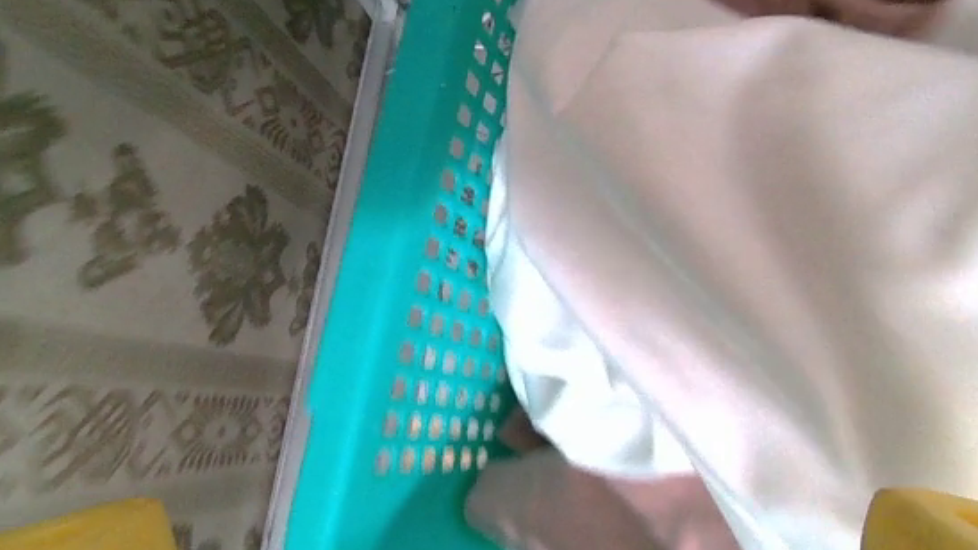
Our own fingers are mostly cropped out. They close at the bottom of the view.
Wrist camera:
the white shirt at x=782, y=252 lateral offset from jaws: right: 5 centimeters
fingers-to-white shirt at x=782, y=252 vertical offset, gripper frame: up: 2 centimeters
